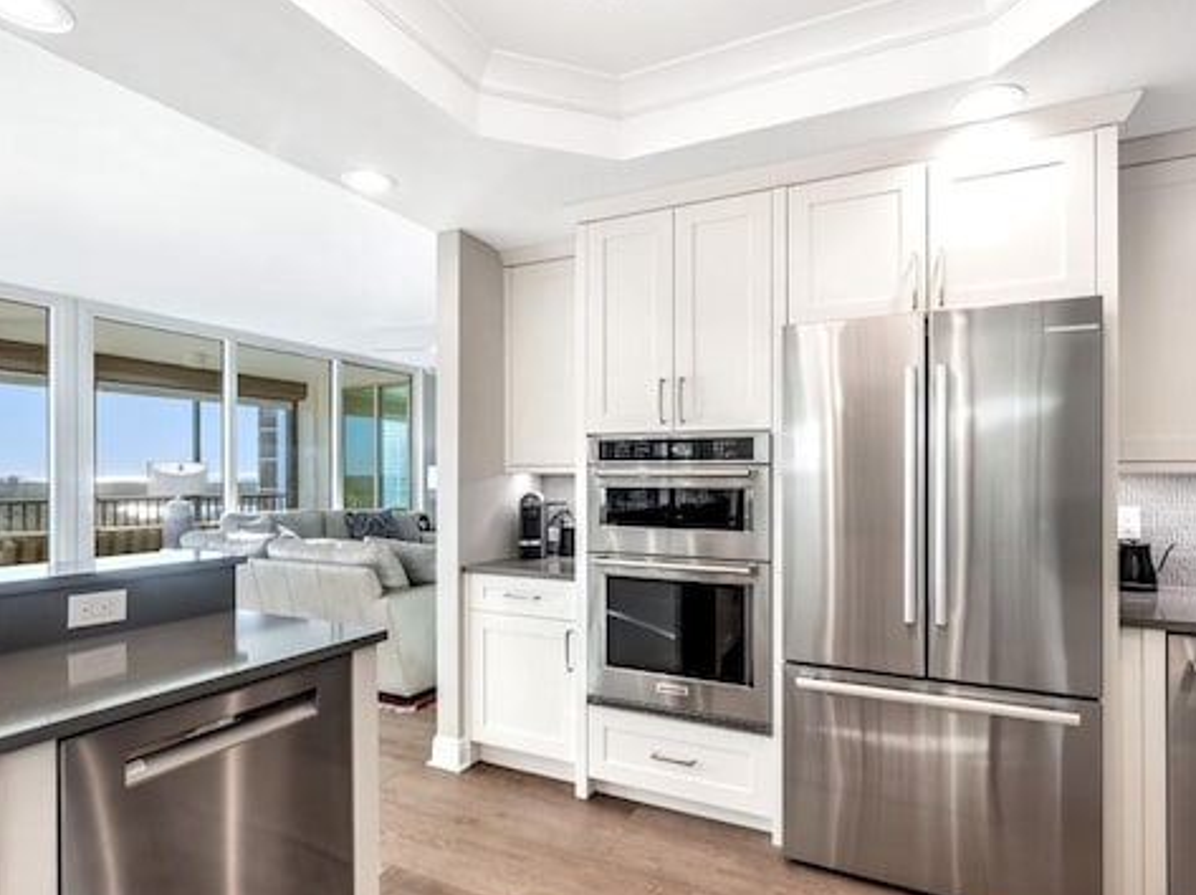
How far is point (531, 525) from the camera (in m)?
3.434
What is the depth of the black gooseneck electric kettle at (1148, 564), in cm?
237.5
